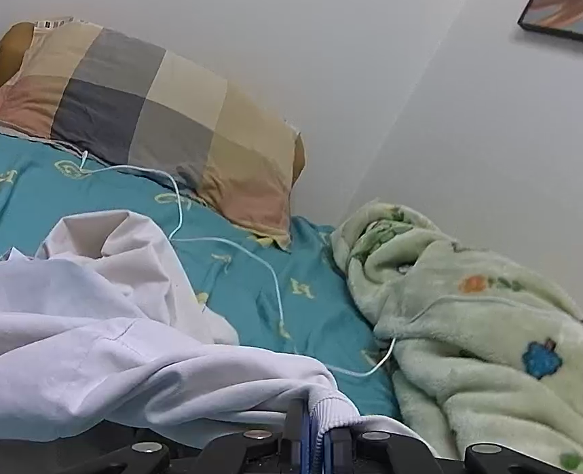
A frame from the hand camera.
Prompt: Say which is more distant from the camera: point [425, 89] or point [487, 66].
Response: point [425, 89]

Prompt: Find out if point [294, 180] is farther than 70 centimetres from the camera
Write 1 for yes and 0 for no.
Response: 1

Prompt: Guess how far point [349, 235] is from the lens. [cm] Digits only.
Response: 106

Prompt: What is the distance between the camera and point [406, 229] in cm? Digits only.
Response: 100

